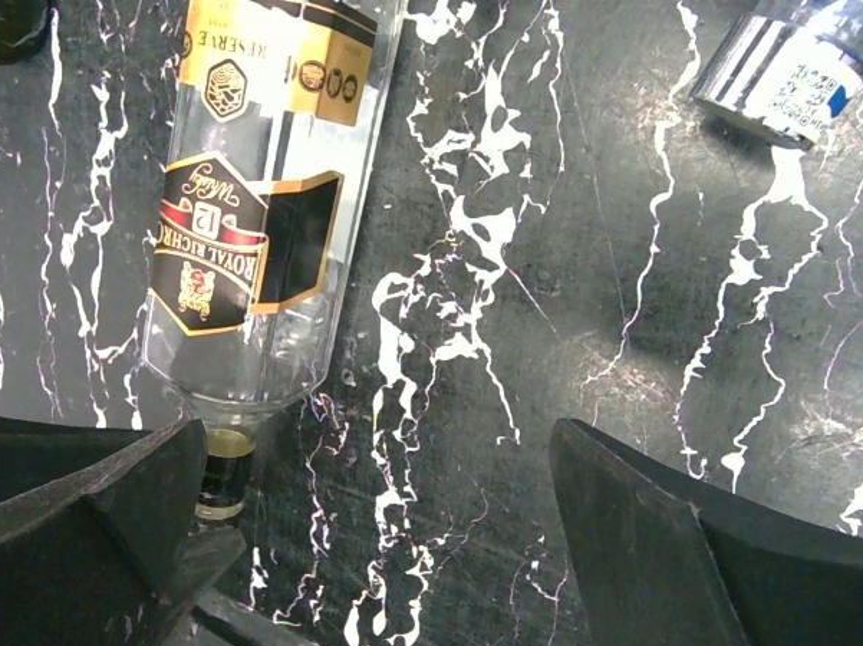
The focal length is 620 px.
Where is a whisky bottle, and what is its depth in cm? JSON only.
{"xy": [287, 61], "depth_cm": 20.2}
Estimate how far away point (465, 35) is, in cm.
23.5
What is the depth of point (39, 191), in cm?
36.9
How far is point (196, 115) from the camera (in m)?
0.22
